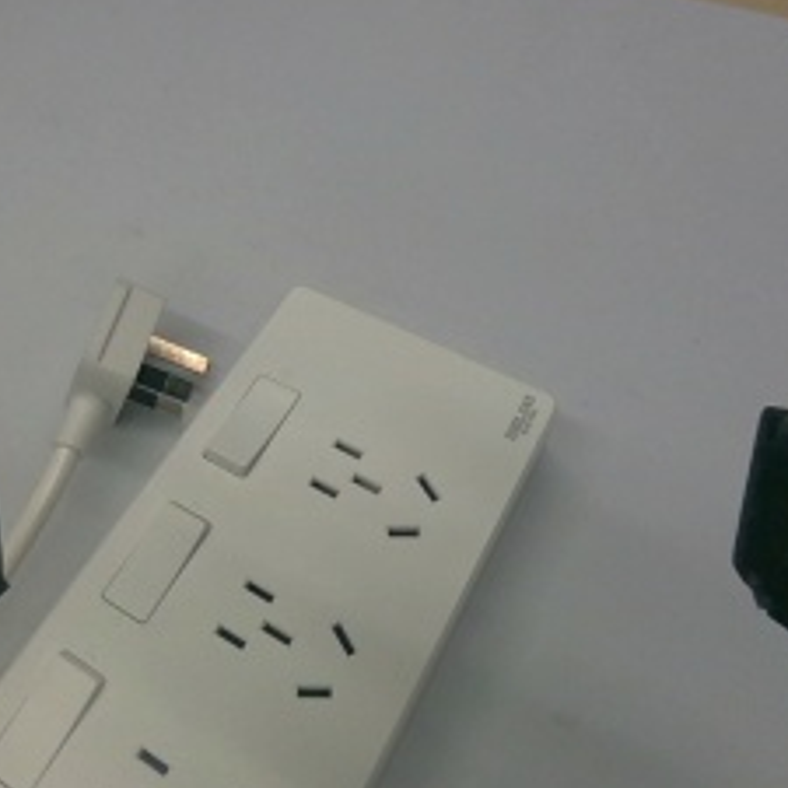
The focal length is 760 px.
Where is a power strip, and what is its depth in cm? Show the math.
Location: (215, 677)
Endpoints: (124, 519), (402, 726)
Size in pixels = sqrt((402 - 124)^2 + (726 - 519)^2) = 347 px
Real size: about 8.4 cm
Distance from the camera = focal length * real size / size in pixels = 760 * 8.4 / 347 = 18.4 cm
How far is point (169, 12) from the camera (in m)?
0.352
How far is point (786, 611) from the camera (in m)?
0.084
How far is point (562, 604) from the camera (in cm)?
20.2
